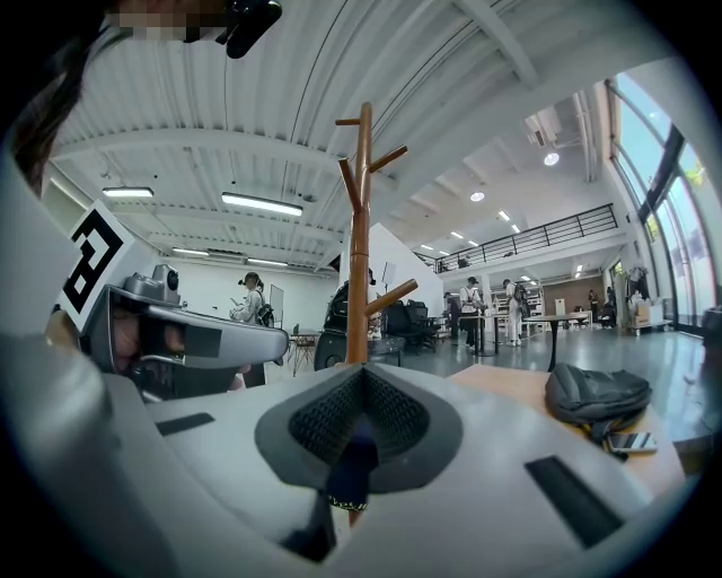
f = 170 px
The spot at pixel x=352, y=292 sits 26 centimetres from the camera.
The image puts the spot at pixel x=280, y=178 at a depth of 204 centimetres.
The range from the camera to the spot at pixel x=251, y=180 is 198 centimetres.
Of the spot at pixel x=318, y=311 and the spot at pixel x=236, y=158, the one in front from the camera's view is the spot at pixel x=236, y=158.
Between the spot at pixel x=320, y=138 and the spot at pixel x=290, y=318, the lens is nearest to the spot at pixel x=320, y=138.
